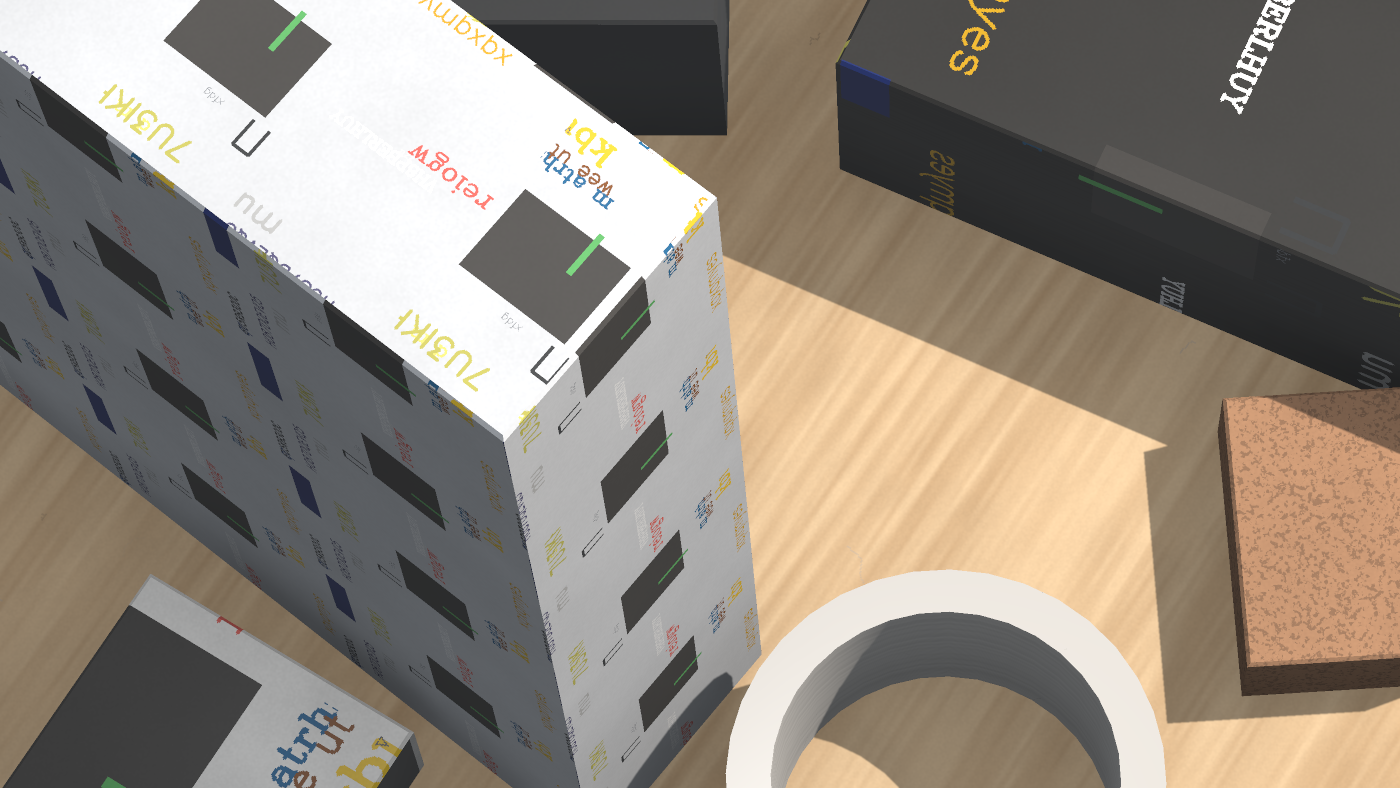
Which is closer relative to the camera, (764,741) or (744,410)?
(764,741)

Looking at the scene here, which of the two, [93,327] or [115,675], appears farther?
[115,675]

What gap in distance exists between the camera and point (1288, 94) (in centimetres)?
119.0

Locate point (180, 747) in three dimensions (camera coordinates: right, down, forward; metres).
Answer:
(-0.116, 0.079, 1.185)

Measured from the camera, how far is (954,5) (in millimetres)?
1201

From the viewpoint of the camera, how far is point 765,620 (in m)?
1.219

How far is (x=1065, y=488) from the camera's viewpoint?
1.227 m

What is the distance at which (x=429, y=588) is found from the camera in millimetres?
1091

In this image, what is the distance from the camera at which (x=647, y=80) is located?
1.230 m

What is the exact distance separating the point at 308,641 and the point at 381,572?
11.3cm

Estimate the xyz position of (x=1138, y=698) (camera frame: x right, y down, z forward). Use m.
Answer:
(0.096, 0.066, 1.159)

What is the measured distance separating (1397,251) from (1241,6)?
0.223 ft

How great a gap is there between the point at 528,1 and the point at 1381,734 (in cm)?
25.4

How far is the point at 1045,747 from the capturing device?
1206 millimetres

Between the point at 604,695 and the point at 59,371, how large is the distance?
0.503 ft

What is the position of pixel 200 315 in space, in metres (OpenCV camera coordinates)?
(-0.097, -0.015, 1.033)

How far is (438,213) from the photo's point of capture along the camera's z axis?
0.959 metres

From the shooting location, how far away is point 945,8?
1.201 m

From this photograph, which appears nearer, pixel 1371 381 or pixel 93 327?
pixel 93 327

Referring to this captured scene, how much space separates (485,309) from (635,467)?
0.084m

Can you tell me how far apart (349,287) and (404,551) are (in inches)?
5.31
